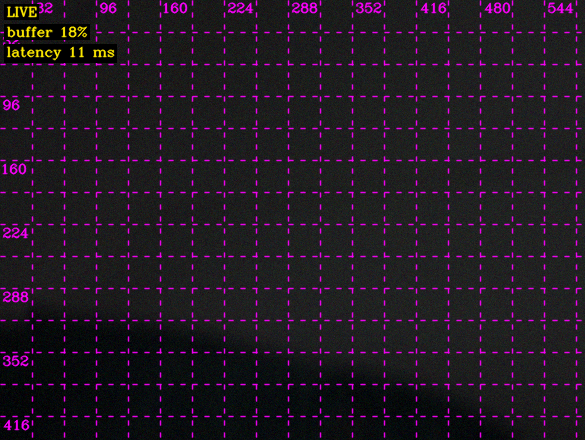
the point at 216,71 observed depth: 70 cm
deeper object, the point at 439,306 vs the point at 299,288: The point at 299,288
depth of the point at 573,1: 45 cm
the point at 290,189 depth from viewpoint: 48 cm
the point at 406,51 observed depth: 52 cm
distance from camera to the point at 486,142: 40 cm
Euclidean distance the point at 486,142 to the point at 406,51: 15 cm
